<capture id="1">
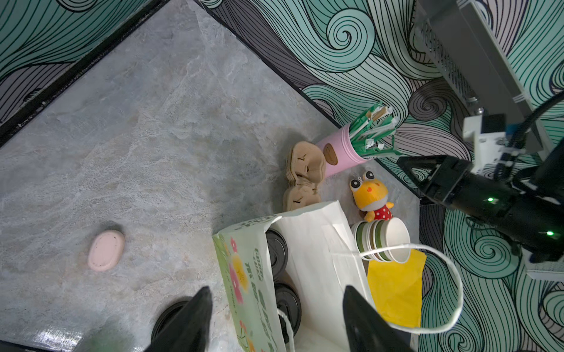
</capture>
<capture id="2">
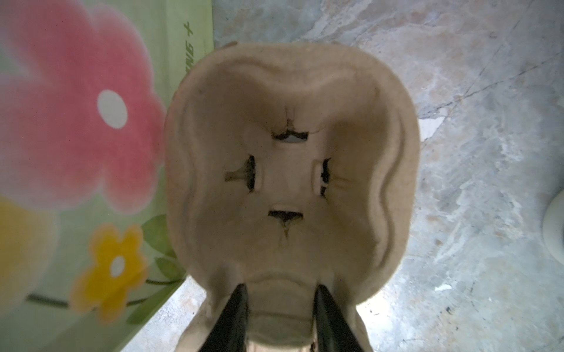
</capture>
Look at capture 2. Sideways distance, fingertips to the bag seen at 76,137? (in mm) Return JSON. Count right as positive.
{"right_mm": -57}
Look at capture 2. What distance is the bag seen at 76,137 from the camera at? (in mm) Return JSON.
{"estimate_mm": 57}
